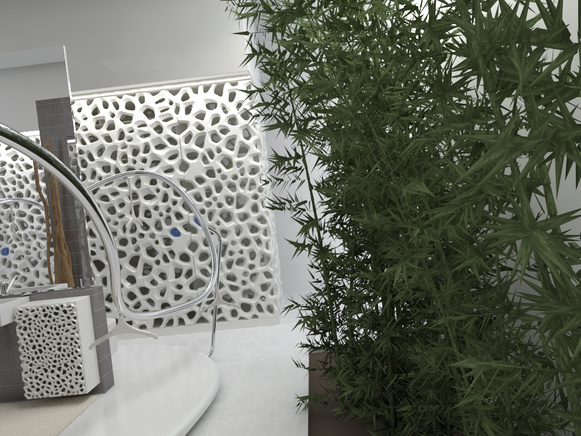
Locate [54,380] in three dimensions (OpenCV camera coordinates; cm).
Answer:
(-179, 123, 381)

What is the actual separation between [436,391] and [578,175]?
1.59 metres

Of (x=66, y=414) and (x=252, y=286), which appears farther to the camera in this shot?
(x=252, y=286)

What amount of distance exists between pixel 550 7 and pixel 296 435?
3016mm

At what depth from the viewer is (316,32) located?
2.81 metres

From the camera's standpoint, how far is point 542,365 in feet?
5.87

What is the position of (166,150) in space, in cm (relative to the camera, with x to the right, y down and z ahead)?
(-157, -86, 638)

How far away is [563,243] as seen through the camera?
980mm

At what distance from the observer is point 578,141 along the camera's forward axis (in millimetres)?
965

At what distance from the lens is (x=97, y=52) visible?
19.5 ft

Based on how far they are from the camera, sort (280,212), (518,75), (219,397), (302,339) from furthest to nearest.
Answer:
(280,212) → (302,339) → (219,397) → (518,75)

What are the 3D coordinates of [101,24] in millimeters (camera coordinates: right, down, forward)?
(-2235, -2282, 5942)

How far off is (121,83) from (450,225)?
533cm

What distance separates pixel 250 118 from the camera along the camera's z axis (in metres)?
6.33

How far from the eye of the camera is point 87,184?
642cm

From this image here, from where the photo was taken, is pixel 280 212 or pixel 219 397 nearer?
pixel 219 397

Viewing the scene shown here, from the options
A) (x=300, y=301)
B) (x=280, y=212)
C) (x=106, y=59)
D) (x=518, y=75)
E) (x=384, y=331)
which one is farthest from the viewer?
(x=280, y=212)

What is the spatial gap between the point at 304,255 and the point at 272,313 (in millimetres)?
2317

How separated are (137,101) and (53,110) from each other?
7.61ft

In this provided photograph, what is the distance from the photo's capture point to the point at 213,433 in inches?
137

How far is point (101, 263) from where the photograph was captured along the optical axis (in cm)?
763

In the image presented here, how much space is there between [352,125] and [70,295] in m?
3.34

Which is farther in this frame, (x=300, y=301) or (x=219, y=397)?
(x=300, y=301)
